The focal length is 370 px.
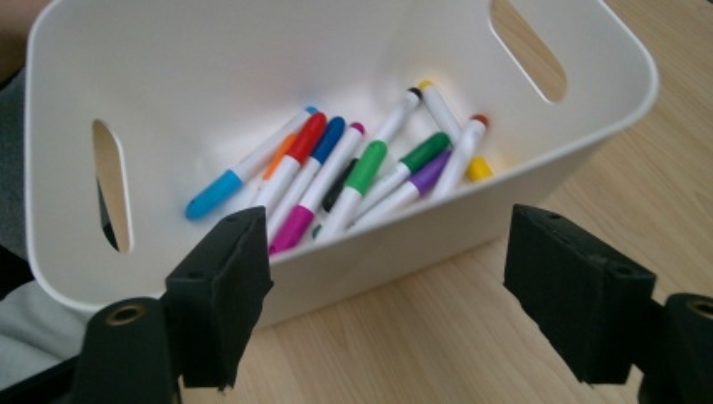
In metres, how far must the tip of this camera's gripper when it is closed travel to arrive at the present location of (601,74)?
0.147

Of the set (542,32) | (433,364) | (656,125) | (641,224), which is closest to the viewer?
(542,32)

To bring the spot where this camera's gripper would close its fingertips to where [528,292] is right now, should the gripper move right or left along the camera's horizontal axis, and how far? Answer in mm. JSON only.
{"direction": "right", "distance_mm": 35}

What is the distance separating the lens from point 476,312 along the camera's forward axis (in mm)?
254

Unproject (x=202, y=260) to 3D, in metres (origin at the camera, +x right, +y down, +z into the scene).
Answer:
(-0.031, 0.011, 0.073)

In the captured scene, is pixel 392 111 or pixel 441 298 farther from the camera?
pixel 392 111

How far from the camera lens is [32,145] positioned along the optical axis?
15.4 cm

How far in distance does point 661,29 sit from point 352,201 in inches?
13.97

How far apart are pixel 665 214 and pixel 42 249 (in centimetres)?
38.1

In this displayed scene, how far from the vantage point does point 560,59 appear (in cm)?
19.9

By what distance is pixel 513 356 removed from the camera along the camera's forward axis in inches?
9.54

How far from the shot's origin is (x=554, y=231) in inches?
3.28

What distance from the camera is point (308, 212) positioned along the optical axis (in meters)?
0.277

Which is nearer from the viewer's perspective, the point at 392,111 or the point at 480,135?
the point at 480,135

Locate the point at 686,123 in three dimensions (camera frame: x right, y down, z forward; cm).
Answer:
(28.4, -6.8, 31.1)

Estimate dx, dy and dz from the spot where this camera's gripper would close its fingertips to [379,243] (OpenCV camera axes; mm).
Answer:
(1, 8, 38)

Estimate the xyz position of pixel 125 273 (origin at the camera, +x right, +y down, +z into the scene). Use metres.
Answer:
(-0.110, 0.034, 0.174)

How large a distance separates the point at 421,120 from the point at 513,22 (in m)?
0.157

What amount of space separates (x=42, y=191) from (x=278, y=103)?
0.626ft

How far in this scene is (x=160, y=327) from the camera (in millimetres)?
61

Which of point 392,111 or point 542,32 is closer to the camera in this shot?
point 542,32

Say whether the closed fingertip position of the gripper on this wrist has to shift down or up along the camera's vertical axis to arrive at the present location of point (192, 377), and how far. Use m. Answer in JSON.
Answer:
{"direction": "down", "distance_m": 0.026}

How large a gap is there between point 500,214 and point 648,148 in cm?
20.5

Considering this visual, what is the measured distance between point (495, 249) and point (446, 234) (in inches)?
4.10

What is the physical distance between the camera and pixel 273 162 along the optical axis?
0.290m

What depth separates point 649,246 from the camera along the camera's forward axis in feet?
0.881

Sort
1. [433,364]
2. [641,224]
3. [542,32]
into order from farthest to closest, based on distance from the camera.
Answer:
[641,224] > [433,364] > [542,32]
